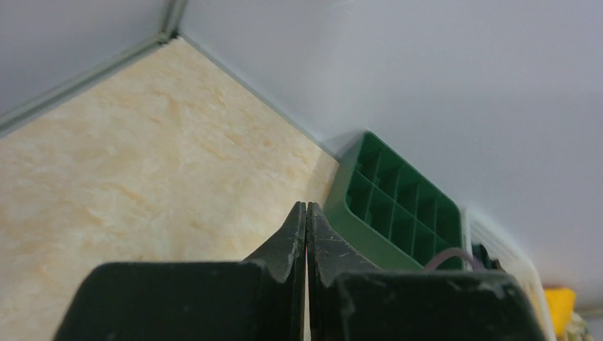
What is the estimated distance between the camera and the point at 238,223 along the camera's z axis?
0.474 meters

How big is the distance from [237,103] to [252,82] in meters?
0.079

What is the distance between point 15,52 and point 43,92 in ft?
0.210

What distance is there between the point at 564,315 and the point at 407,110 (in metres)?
0.661

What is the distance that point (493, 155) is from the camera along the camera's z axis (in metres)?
0.607

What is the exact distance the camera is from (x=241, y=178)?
0.518 meters

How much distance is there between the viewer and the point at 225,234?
0.452m

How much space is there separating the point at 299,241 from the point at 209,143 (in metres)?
0.449

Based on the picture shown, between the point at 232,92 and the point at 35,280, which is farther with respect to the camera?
the point at 232,92

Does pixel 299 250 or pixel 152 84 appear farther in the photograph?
pixel 152 84

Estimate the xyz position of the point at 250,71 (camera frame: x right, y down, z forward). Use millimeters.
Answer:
(-118, -209, 645)

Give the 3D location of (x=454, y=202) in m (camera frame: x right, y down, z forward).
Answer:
(0.346, 0.074, 0.713)

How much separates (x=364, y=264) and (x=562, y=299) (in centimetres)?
94.9

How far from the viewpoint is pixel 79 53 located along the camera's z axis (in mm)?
451

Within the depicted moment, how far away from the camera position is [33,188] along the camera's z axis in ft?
1.149

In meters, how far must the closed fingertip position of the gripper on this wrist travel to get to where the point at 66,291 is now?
0.327

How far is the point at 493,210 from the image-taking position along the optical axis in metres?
0.695

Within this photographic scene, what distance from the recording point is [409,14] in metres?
0.492

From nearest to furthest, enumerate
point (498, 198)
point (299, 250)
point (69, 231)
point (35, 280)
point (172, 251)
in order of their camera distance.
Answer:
point (299, 250), point (35, 280), point (69, 231), point (172, 251), point (498, 198)

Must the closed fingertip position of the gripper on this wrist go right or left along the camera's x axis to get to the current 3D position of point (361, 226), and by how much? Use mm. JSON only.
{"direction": "right", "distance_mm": 93}

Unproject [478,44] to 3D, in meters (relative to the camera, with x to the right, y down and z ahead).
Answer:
(0.277, -0.203, 0.490)

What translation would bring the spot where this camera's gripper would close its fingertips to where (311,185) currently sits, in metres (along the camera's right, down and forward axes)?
(0.010, 0.010, 0.453)

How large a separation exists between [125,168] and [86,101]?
11.8cm

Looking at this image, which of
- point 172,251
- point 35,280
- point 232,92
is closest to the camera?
point 35,280

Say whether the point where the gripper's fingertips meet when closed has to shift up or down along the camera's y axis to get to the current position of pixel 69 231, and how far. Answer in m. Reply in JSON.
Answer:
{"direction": "down", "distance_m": 0.051}

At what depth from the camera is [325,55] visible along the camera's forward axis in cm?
57.7

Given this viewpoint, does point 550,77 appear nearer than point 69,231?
No
